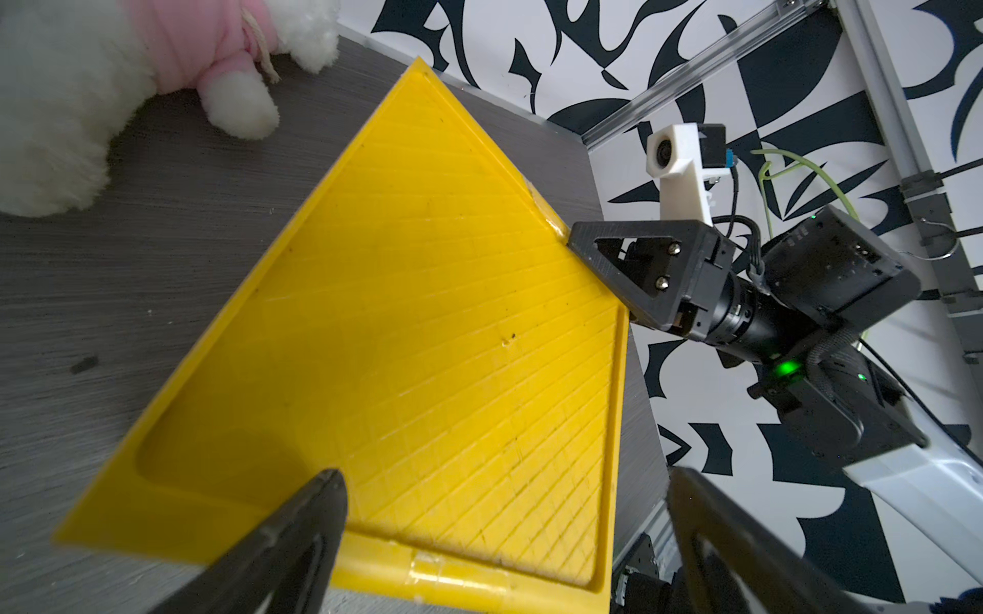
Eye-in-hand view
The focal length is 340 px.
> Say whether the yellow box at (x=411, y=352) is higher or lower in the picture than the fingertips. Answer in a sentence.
The yellow box at (x=411, y=352) is higher in the picture.
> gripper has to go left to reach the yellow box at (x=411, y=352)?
yes
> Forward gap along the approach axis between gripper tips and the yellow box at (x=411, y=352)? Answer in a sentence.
Ignoring sideways offset, the yellow box at (x=411, y=352) is ahead of the fingertips along the approach axis by 5.3 cm.
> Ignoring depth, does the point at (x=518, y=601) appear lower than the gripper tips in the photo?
Yes.
